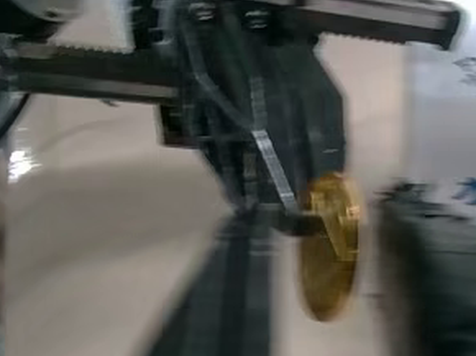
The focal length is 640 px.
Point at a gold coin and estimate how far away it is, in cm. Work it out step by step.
Location: (330, 250)
Edges: (326, 321), (333, 173)
Span in the image = sqrt((333 - 326)^2 + (321 - 173)^2) = 148 px
True span ≈ 2.6 cm
Distance = focal length * true span / span in the image = 640 * 2.6 / 148 = 11.2 cm
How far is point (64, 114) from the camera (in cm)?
43.8
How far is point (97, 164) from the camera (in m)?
0.40
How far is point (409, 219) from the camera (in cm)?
8.6
